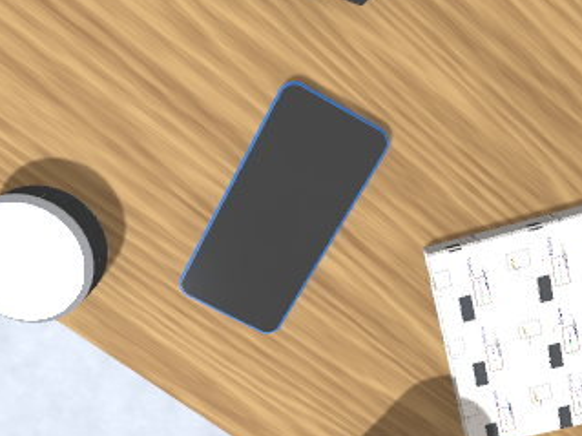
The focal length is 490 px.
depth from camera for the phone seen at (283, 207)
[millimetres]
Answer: 316 mm
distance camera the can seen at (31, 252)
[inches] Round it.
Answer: 12 in
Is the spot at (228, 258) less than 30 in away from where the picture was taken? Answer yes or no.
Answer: yes
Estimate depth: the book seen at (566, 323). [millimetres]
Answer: 336 mm
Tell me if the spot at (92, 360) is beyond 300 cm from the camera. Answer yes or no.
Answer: no
